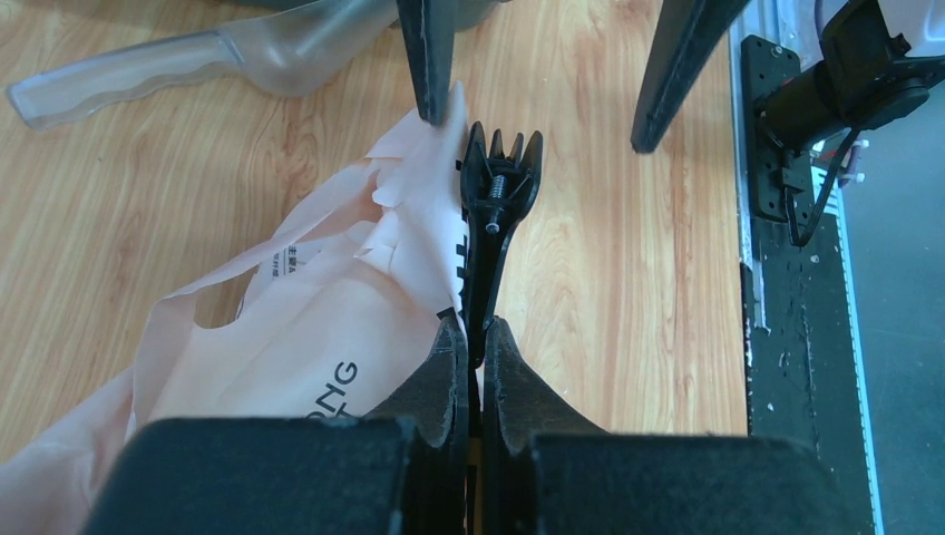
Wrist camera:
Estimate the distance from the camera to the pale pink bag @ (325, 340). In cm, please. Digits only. 15.2
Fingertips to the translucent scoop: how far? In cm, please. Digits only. 23.1
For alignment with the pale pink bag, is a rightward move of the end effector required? no
